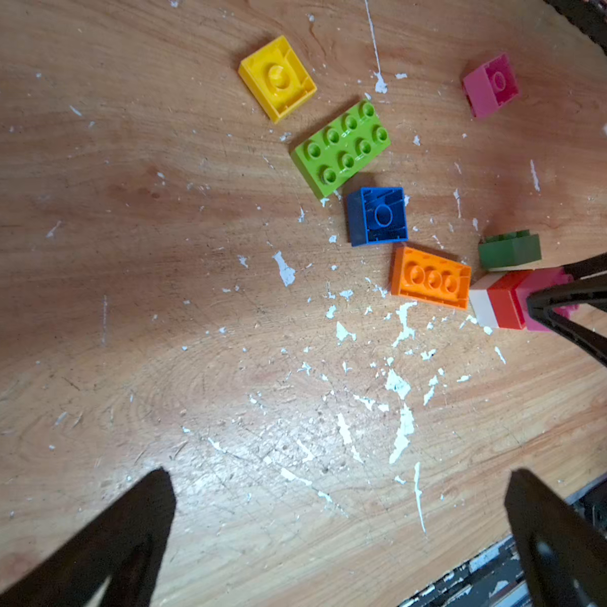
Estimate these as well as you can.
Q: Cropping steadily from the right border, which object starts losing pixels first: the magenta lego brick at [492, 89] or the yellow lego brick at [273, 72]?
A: the magenta lego brick
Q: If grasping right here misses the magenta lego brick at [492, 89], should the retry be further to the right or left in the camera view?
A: right
